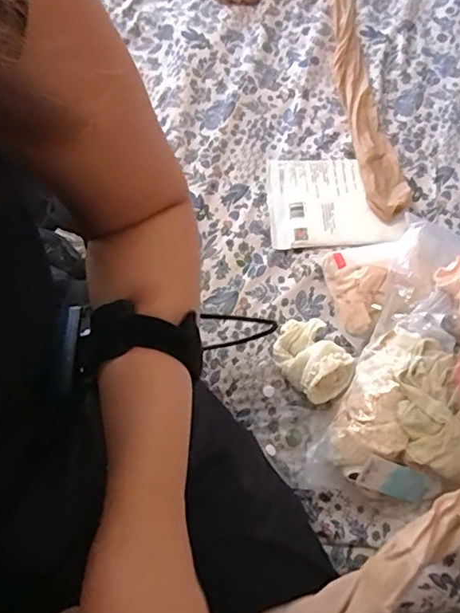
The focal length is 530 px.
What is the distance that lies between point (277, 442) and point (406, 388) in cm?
15.0

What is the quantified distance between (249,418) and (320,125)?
0.41 m

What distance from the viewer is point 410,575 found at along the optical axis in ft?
1.26

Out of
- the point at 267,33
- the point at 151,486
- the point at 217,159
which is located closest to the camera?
the point at 151,486

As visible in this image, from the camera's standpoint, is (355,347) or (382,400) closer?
(382,400)

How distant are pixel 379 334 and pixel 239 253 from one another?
7.78 inches

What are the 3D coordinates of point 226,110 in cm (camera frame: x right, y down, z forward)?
(-0.4, -27.7, 73.1)

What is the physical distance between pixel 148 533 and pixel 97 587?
30 mm

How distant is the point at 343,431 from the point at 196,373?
231mm

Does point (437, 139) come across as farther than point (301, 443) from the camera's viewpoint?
Yes

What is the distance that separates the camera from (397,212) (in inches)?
24.86

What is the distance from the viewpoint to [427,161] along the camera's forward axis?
696mm

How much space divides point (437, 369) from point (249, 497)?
8.41 inches

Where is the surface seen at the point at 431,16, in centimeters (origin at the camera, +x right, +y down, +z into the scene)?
(33.2, -47.9, 82.2)

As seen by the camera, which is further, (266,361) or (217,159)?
(217,159)

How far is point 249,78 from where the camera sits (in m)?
0.76

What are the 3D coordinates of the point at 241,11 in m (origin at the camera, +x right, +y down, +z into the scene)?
(0.018, -0.475, 0.823)

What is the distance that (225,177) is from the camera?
0.69 m

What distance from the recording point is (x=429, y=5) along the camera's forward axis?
833mm

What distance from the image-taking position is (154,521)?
0.27m

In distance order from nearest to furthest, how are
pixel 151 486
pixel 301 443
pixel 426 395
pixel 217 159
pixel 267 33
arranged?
pixel 151 486, pixel 426 395, pixel 301 443, pixel 217 159, pixel 267 33

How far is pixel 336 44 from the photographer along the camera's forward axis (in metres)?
0.79

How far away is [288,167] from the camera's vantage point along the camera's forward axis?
678 mm
